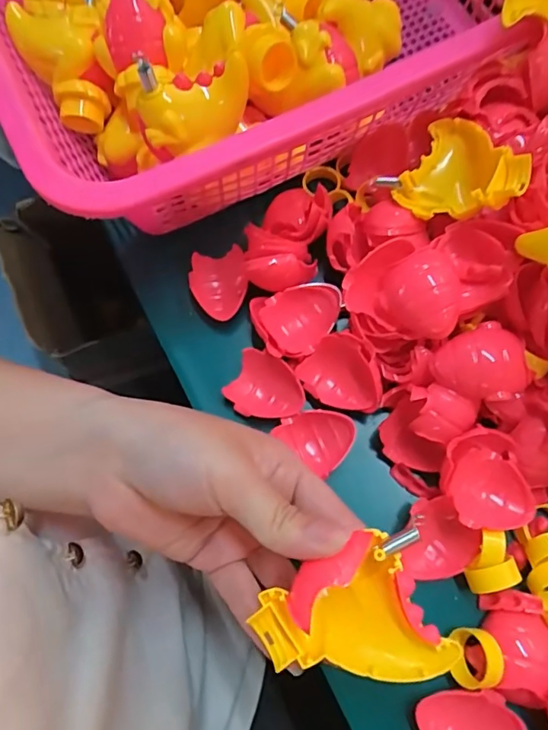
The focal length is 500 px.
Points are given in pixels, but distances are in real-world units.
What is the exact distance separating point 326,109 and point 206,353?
149 mm

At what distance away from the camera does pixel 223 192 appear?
0.298 m

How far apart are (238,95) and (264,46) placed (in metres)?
0.036

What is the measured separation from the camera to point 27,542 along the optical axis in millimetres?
224

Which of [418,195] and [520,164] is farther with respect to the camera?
[418,195]

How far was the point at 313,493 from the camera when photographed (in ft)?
0.767

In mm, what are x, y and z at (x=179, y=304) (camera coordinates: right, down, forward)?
(-60, -38, 318)

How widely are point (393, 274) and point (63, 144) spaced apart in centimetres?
19.4

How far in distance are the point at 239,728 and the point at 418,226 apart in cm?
38.3

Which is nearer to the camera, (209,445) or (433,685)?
(209,445)

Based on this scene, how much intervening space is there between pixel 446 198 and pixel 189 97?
0.475 feet

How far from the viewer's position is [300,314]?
0.960ft

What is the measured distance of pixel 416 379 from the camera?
0.864 feet

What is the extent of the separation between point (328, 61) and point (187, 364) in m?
0.191

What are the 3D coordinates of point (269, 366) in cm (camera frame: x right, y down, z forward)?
(-0.2, 0.1, 29.3)

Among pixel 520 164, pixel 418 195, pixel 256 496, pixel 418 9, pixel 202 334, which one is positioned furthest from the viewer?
pixel 418 9

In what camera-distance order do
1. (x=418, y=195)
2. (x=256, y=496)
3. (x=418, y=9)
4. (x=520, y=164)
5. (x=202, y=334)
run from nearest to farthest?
(x=256, y=496), (x=520, y=164), (x=418, y=195), (x=202, y=334), (x=418, y=9)

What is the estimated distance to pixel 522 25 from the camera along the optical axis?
0.243 metres

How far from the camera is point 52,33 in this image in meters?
0.293

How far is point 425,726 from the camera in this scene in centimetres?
23.2

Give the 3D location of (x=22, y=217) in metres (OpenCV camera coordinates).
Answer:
(-0.395, -0.231, 0.791)

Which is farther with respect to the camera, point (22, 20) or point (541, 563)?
point (22, 20)

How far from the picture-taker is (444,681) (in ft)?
0.783
